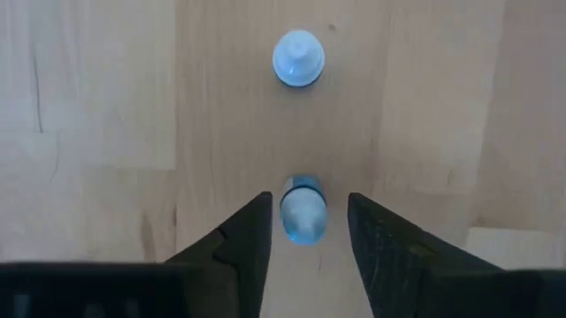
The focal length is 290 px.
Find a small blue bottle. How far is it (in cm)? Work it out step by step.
Position in the image: (303, 202)
Opposite edges: (280, 209), (326, 209)
Size in pixels = 326 - 280 = 46 px
True size ≈ 1.7 cm
Depth = focal length × true size / size in pixels = 290 × 1.7 / 46 = 10.7 cm
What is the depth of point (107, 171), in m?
0.137
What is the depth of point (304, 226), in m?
0.098
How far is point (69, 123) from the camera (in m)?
0.135
